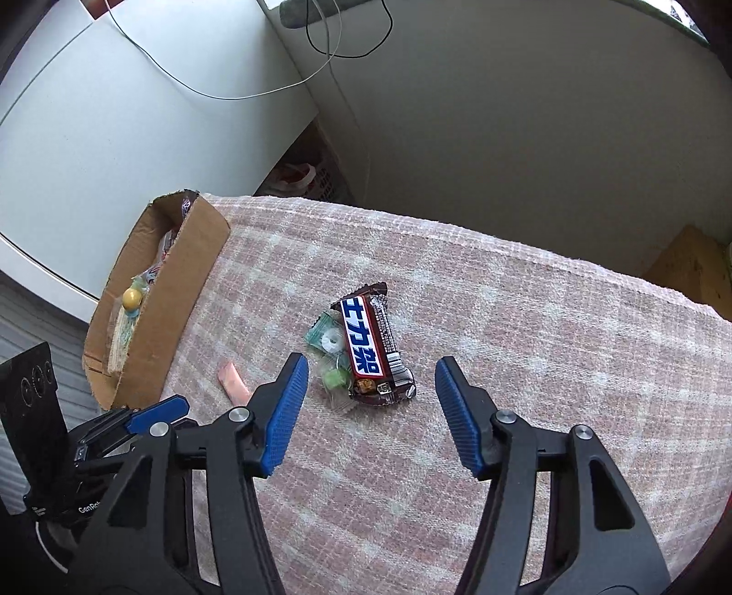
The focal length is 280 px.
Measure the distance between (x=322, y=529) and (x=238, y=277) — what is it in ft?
0.762

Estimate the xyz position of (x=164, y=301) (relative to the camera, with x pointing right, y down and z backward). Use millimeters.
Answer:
(-198, 12, -223)

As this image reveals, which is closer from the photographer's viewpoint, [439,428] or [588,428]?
[588,428]

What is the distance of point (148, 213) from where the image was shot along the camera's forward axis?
1.012ft

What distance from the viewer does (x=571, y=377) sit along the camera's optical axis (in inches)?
5.37

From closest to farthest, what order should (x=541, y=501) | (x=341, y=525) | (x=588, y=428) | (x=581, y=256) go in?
(x=588, y=428)
(x=541, y=501)
(x=341, y=525)
(x=581, y=256)

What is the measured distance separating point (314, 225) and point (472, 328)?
164 millimetres

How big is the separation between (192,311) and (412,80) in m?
0.520

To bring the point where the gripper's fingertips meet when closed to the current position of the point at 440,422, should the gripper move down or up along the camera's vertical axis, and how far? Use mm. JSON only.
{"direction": "down", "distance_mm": 45}

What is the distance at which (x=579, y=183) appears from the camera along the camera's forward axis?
0.431 meters

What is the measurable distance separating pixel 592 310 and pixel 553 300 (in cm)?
3.1

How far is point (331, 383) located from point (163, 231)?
1.185 ft

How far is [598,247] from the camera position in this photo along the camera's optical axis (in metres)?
0.530

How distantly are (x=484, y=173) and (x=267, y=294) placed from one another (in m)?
0.531

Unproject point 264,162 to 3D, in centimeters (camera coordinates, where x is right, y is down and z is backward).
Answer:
(-22.1, -27.0, -52.9)

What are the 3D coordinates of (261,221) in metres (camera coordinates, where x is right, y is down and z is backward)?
(-0.113, -0.071, -0.278)

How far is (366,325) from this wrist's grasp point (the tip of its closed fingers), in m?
0.046

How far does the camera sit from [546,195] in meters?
0.503

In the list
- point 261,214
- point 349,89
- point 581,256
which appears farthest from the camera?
point 581,256

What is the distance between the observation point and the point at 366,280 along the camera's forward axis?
21.1 cm

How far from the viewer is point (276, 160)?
0.558 m

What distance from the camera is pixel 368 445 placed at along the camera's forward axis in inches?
6.33

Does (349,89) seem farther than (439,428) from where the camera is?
Yes

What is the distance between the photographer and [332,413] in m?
0.176

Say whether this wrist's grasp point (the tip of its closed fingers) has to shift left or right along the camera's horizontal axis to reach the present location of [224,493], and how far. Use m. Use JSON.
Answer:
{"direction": "left", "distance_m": 0.033}

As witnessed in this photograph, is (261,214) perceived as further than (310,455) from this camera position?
Yes

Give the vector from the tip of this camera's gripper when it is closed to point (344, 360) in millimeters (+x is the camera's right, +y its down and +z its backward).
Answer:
(-17, 10, -52)
